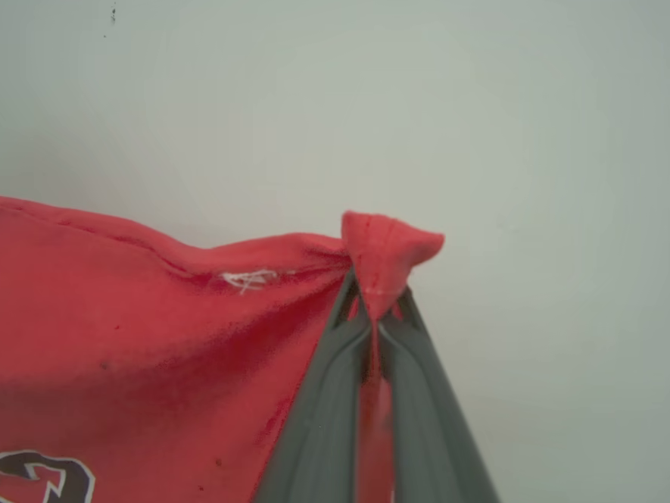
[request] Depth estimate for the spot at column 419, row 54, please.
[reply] Approx. 34.8cm
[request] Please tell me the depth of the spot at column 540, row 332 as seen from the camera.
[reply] Approx. 35.0cm
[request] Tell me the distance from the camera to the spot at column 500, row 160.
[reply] Approx. 33.5cm
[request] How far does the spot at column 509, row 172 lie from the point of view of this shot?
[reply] Approx. 33.2cm
